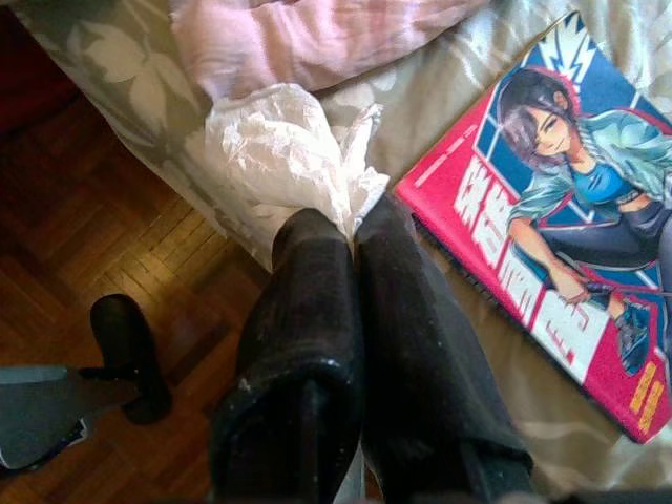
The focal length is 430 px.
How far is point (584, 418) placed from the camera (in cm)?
18.2

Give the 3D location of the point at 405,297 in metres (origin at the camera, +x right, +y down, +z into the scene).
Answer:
(0.010, 0.008, 0.061)

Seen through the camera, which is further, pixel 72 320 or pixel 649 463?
pixel 72 320

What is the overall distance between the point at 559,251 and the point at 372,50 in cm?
10.9

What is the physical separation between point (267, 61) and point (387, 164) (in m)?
0.060

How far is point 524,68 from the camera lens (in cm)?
16.7

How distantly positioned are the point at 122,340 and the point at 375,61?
62.3 centimetres

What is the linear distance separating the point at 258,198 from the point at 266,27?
6.8 cm

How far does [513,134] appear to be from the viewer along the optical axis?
0.167m

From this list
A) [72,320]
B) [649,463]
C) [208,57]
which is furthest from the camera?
[72,320]

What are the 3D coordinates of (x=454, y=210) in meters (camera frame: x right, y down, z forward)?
(0.045, -0.014, 0.165)

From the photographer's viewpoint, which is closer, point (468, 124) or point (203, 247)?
point (468, 124)

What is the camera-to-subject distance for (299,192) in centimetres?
10.1

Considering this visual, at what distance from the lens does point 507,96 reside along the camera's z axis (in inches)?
6.56

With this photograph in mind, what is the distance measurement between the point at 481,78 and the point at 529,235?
6.7cm

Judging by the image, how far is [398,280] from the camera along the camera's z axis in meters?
0.063

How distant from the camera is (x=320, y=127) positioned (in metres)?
0.131

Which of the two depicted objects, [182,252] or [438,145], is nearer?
[438,145]

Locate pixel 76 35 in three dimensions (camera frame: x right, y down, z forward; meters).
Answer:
(-0.116, -0.092, 0.181)

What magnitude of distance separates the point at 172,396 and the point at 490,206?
631 mm

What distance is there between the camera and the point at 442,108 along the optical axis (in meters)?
0.170

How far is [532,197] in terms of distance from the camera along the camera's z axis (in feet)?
0.552

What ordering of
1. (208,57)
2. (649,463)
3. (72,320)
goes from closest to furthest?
(208,57)
(649,463)
(72,320)
